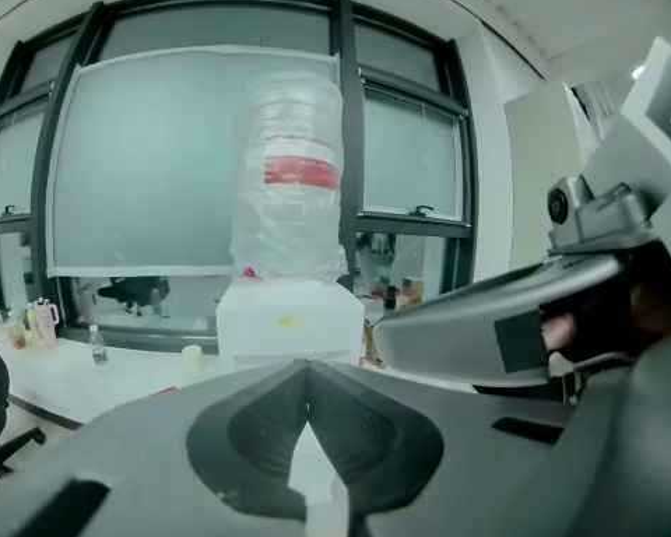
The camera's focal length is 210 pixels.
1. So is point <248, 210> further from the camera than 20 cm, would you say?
yes
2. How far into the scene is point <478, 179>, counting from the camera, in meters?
1.218 m
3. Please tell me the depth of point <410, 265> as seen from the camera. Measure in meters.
1.618 m
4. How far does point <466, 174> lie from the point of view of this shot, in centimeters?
122.8 cm
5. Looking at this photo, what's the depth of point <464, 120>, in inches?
45.9 in
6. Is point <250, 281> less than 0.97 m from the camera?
yes
